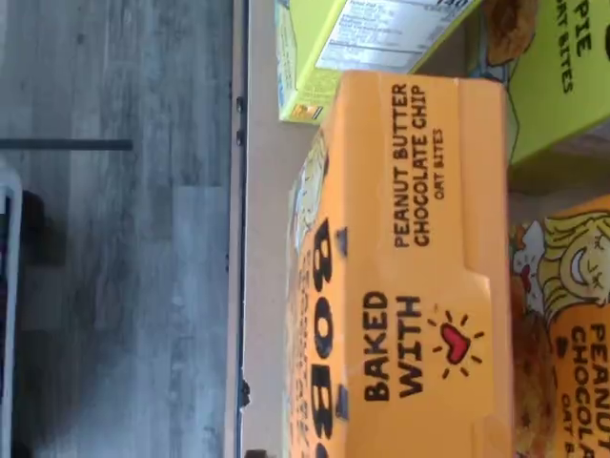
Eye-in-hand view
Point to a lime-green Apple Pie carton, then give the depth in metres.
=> [372, 42], 0.223 metres
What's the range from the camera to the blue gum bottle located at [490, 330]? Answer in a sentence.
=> This photo doesn't show any blue gum bottle.
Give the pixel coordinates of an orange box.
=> [419, 266]
